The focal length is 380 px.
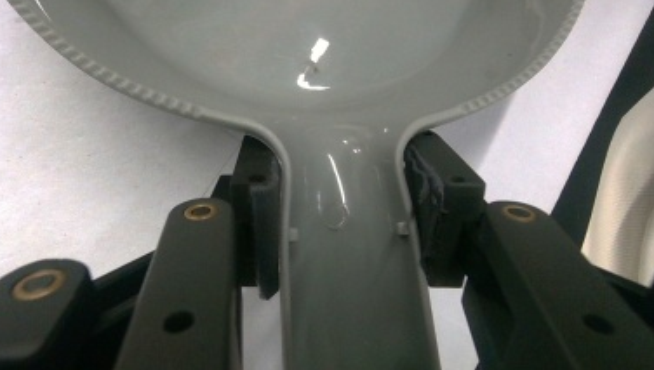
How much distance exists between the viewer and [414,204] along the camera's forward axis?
0.300ft

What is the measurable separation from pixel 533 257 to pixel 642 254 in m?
0.214

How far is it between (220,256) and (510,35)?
0.354 feet

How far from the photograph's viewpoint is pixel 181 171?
0.378 feet

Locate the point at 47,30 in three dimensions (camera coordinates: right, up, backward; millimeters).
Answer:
(-64, 35, -83)

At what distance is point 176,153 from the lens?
0.116 meters

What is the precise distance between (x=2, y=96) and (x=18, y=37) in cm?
2.0

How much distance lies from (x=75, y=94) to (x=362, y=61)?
9.1 cm

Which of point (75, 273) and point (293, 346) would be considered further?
point (293, 346)

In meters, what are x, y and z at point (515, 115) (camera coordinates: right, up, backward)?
(0.069, 0.026, -0.141)

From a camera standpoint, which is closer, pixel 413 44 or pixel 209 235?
pixel 209 235

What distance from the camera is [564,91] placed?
0.481ft

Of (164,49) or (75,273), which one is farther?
(164,49)

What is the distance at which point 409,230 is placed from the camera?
89 millimetres

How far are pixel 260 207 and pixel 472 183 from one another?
4.4cm

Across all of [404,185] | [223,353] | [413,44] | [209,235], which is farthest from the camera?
[413,44]

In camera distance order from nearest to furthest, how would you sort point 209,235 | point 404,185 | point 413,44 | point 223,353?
point 223,353
point 209,235
point 404,185
point 413,44

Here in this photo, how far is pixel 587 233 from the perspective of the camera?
22.4 centimetres

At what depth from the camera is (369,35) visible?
123mm

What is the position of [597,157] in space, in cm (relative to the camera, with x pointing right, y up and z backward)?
(16.2, 1.7, -23.2)

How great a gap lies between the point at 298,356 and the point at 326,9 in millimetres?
102

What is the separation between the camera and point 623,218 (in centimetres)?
23.4

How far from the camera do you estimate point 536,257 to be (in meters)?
0.067
